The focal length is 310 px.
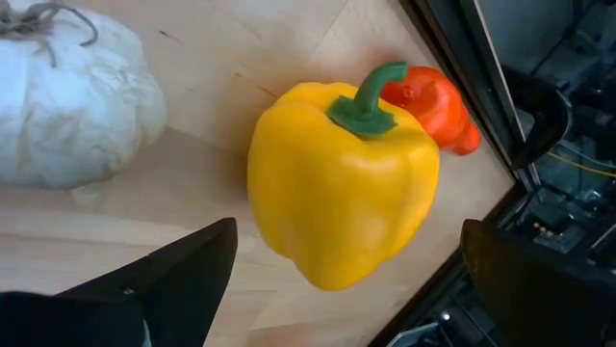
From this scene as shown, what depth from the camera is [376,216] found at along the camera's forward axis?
4.10 inches

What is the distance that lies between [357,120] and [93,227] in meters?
0.116

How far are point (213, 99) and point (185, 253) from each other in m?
0.069

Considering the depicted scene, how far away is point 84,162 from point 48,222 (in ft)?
0.233

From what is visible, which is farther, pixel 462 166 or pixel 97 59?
pixel 462 166

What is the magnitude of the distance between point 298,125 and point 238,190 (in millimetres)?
66

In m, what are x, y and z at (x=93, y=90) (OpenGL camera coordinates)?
(-0.047, 0.018, -0.066)

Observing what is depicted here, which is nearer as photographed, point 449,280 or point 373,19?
point 373,19

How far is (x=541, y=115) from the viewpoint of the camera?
0.887ft

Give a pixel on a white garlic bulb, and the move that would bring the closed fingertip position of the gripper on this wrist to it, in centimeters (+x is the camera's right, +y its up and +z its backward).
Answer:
(67, 96), offset (-5.9, 3.5, 4.7)

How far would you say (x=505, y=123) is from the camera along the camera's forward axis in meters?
0.245

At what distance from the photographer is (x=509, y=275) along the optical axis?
0.239ft

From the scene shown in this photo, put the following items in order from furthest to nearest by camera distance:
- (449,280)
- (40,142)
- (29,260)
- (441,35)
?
(449,280) > (441,35) > (29,260) > (40,142)

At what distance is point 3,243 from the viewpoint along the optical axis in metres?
0.113

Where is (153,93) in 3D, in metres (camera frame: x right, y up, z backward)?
(-0.041, 0.022, -0.081)

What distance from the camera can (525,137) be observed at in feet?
0.928

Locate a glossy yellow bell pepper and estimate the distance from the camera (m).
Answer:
[336,183], 0.099 m

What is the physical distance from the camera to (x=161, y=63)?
0.345 ft

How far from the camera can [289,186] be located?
0.363 feet
